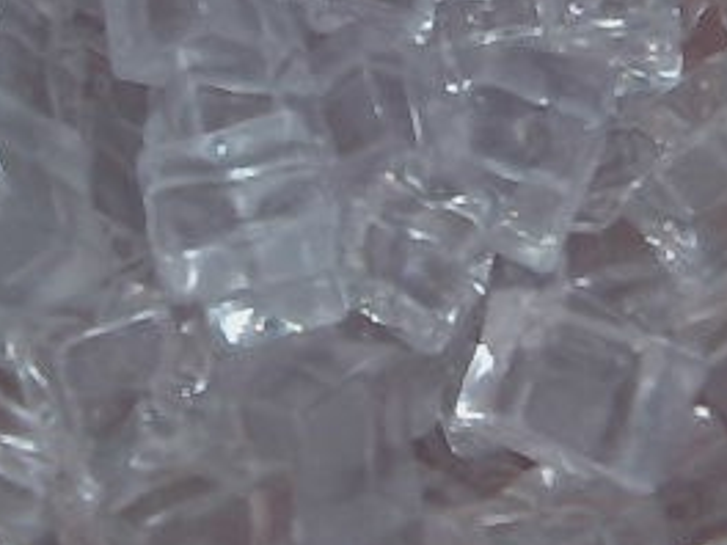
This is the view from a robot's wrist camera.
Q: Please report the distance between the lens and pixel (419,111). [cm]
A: Looking through the camera, pixel (419,111) is about 18.8 centimetres away.
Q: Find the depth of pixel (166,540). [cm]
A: In camera coordinates, pixel (166,540) has a depth of 14.8 centimetres.
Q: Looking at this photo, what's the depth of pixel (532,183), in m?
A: Pixel (532,183) sits 0.184 metres from the camera.
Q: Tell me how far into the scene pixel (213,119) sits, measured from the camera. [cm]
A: Relative to the camera, pixel (213,119) sits at a depth of 17.8 centimetres.
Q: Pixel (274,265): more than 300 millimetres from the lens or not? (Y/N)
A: N
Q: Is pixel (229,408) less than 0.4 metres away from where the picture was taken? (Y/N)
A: Y
